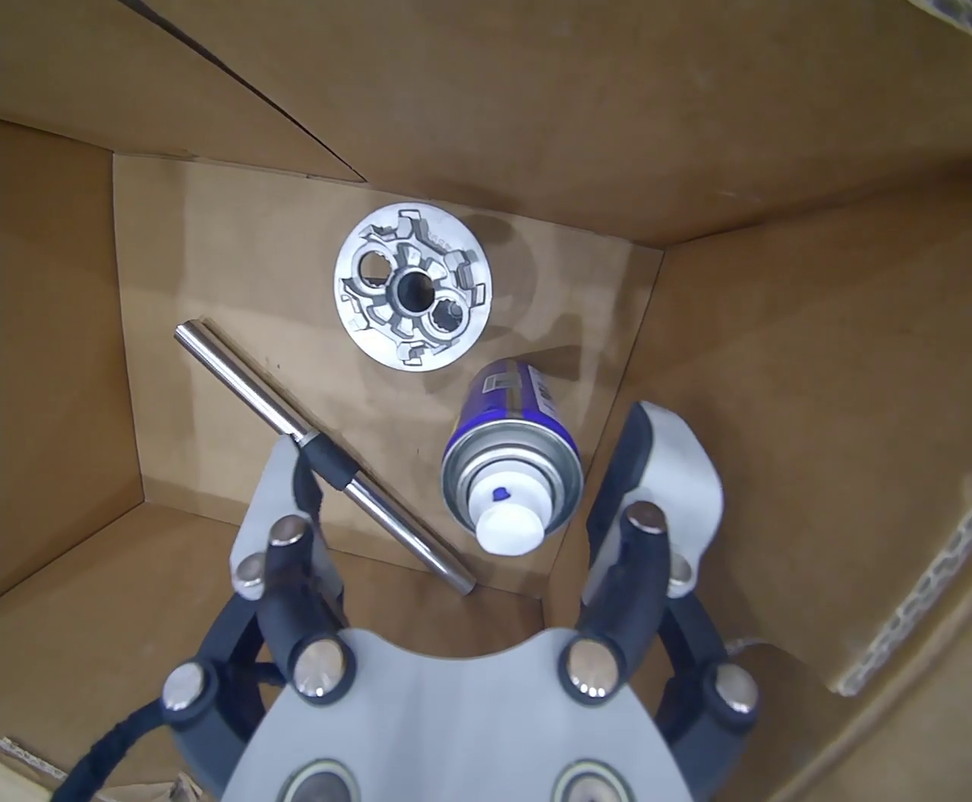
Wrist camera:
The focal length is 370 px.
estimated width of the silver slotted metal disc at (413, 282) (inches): 2.4
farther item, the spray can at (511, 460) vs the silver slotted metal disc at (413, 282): silver slotted metal disc
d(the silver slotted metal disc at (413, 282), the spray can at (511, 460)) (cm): 8.0
